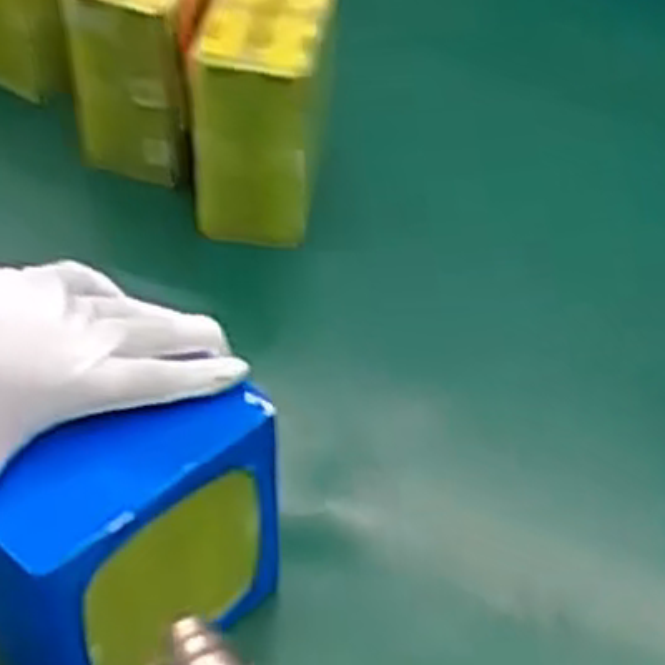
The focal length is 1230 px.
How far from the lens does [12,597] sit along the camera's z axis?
1.819 feet

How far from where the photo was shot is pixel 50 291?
0.57 m

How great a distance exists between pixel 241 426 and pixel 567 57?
0.84 meters

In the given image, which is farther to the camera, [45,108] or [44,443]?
[45,108]

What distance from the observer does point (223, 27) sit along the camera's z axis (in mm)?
807

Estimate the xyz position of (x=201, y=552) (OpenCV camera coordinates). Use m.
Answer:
(-0.063, 0.106, 0.586)

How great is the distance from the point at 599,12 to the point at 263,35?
0.56 m

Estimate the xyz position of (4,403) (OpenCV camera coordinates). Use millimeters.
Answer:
(-138, 30, 525)

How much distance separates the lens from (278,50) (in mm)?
782

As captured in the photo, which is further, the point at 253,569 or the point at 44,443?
the point at 253,569

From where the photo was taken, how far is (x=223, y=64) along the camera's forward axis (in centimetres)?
78.1

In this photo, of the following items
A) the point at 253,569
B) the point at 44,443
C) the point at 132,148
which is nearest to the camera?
the point at 44,443

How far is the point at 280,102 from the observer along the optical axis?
0.79 meters

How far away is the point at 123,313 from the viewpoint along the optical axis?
0.59 m

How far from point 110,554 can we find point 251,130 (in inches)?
14.14

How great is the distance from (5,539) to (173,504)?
0.07 meters

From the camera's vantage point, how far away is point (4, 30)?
3.035 feet

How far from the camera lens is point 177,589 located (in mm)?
588

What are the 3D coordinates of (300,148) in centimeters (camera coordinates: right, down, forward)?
(-2.1, -12.0, 81.9)

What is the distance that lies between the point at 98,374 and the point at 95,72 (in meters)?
0.38

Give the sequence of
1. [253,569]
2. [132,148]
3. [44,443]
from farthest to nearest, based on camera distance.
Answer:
[132,148], [253,569], [44,443]

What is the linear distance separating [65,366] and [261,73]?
30.5 centimetres

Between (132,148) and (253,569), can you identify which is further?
(132,148)
